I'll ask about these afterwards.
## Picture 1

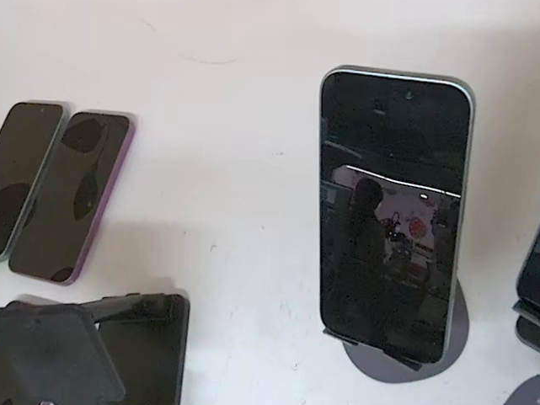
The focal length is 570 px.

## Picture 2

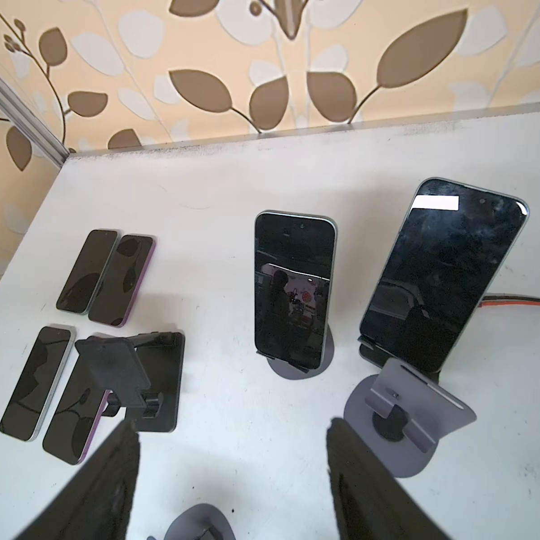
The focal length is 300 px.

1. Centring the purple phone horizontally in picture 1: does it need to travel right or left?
Right.
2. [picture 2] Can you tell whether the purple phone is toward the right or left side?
Left.
